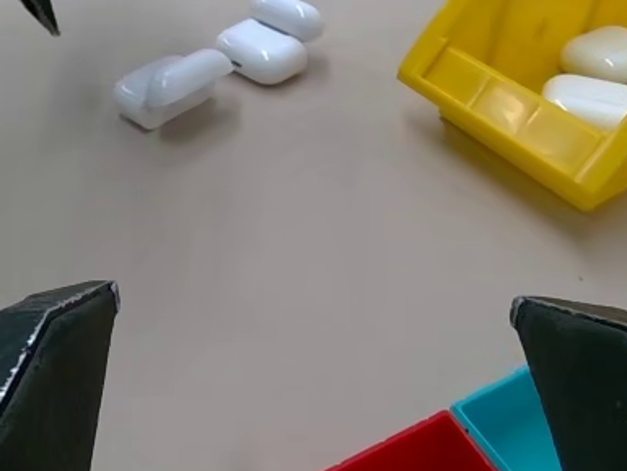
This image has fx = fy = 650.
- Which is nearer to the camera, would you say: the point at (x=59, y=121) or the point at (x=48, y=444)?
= point at (x=48, y=444)
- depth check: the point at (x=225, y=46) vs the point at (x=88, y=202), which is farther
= point at (x=225, y=46)
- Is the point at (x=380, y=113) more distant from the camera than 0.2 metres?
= yes
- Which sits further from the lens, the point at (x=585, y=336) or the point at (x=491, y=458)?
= point at (x=491, y=458)
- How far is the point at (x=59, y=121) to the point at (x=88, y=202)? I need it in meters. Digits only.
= 0.070
